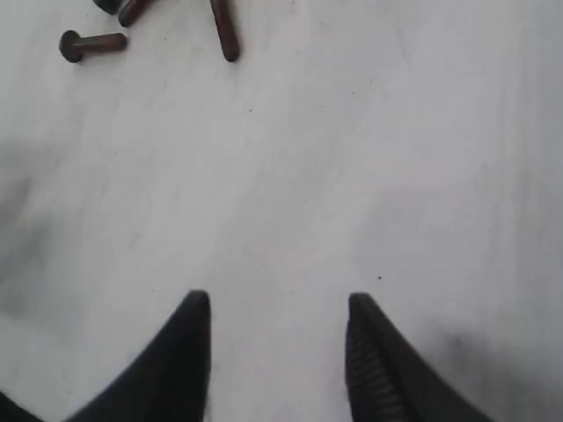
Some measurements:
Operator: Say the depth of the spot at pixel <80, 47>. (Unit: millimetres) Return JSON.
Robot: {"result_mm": 263}
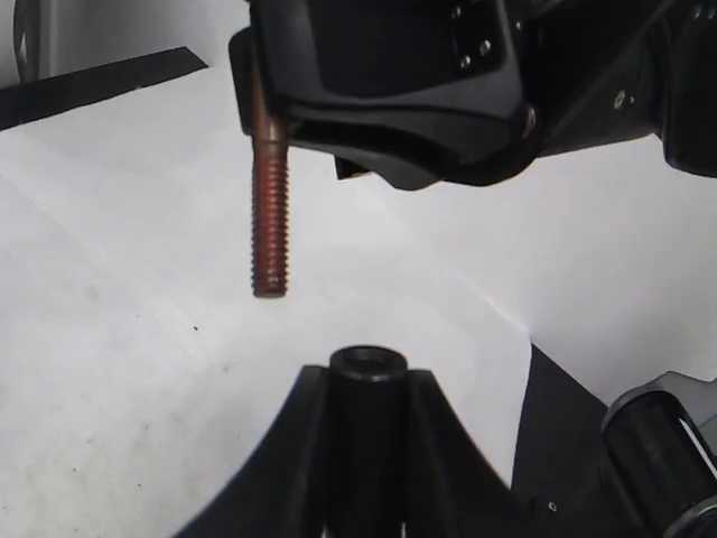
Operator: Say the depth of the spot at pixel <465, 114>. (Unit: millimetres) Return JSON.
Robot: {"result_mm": 153}
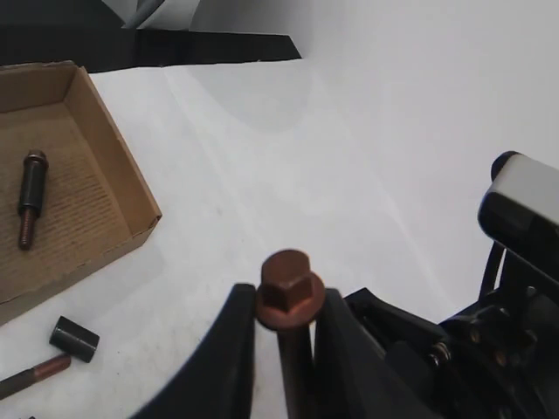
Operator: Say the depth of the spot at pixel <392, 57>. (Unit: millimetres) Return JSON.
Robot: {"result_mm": 640}
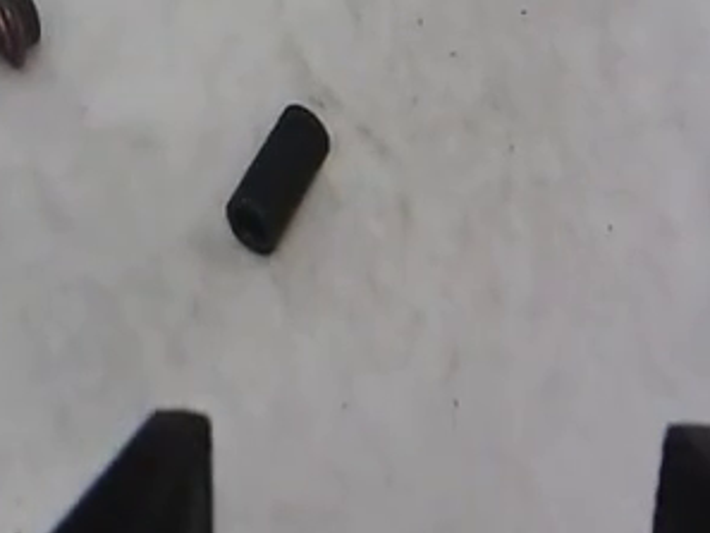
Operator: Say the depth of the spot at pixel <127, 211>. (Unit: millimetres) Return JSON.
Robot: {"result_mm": 307}
